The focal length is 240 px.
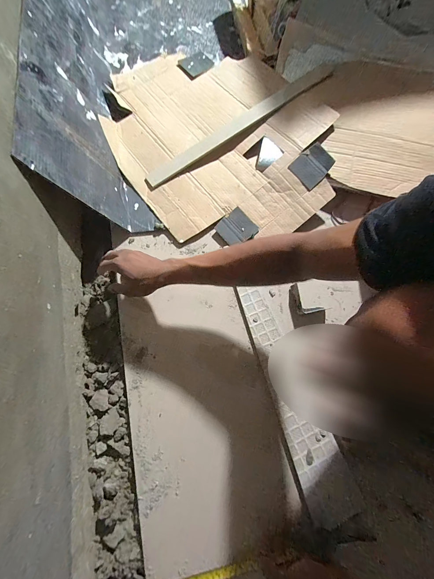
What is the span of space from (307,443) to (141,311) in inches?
17.23

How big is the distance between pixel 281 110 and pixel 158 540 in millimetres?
960

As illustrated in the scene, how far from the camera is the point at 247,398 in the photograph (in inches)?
20.20

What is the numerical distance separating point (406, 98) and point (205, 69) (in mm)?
556

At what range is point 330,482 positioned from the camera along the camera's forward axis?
0.47m

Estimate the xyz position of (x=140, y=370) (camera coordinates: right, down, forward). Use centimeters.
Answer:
(-15.9, 16.9, 50.9)

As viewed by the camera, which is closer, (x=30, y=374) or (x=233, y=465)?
(x=30, y=374)

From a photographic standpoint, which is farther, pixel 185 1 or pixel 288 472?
pixel 185 1

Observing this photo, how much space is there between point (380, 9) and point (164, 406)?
1184 mm

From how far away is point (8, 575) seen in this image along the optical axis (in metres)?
0.24

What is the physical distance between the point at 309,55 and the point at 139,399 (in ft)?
3.13

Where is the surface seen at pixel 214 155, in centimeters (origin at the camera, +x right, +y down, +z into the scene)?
(-0.8, -35.3, 64.6)

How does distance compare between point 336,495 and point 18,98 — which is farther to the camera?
point 336,495

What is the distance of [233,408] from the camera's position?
1.671ft

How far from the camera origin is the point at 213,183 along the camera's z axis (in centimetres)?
63.1

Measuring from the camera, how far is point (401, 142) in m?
0.63

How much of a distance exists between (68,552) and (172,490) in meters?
0.17

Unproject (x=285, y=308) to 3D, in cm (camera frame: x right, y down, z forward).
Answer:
(15.9, 4.4, 56.9)

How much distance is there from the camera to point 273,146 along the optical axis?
0.63m

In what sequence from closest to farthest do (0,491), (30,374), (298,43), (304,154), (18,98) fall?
(0,491), (30,374), (18,98), (304,154), (298,43)

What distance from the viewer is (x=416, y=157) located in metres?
0.62

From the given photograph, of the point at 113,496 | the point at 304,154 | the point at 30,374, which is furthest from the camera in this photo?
the point at 304,154

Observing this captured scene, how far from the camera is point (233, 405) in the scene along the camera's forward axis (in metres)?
0.51
